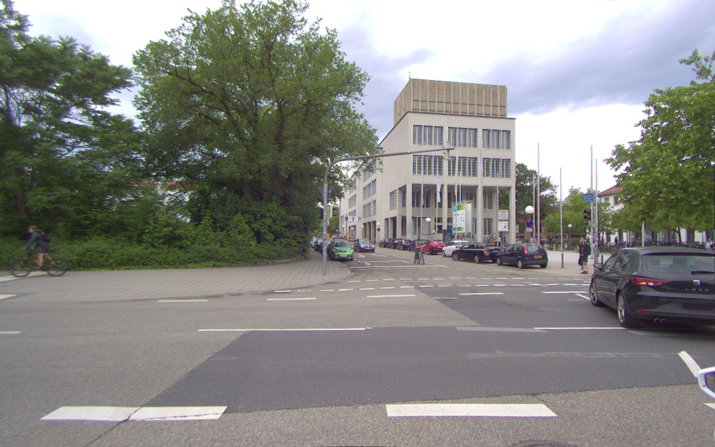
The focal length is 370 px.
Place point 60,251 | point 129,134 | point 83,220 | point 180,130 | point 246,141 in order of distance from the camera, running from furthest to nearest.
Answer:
point 246,141, point 180,130, point 129,134, point 83,220, point 60,251

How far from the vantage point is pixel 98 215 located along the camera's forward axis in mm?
17257

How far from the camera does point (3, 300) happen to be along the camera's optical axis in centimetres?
905

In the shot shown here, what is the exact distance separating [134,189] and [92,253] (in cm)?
622

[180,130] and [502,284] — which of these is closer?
[502,284]

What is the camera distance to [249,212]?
22.2 meters

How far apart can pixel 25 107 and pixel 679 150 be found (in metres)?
40.6

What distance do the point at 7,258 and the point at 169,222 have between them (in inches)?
242

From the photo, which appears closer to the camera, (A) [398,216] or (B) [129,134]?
(B) [129,134]

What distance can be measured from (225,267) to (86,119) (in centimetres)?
1331

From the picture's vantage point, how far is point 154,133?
2073cm

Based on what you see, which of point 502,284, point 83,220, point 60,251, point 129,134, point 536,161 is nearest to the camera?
point 502,284

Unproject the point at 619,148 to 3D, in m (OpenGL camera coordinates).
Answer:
(14.40, 4.14, -20.38)

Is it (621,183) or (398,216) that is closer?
(621,183)

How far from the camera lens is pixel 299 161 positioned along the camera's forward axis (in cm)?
2234

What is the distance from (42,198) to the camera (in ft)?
50.9

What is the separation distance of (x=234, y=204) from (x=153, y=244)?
538 centimetres

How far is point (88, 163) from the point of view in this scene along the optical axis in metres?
17.2

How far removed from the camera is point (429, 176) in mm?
53680

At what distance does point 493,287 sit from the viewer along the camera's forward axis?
1168 centimetres

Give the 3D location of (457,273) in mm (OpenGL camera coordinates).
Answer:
(4369, -2046, -16507)

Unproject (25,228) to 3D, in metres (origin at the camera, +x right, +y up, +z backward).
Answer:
(-15.20, -0.09, -16.66)

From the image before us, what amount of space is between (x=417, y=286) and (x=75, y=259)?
14.5 m
